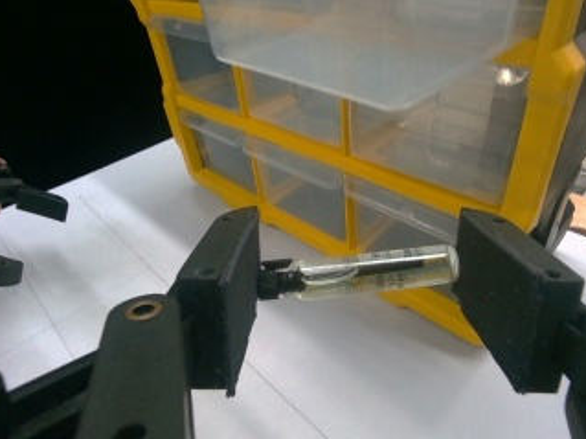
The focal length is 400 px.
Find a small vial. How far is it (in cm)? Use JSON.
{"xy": [384, 270], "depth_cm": 8.3}
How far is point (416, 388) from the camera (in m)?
0.28
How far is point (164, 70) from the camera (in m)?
0.42
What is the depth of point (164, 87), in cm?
43.3
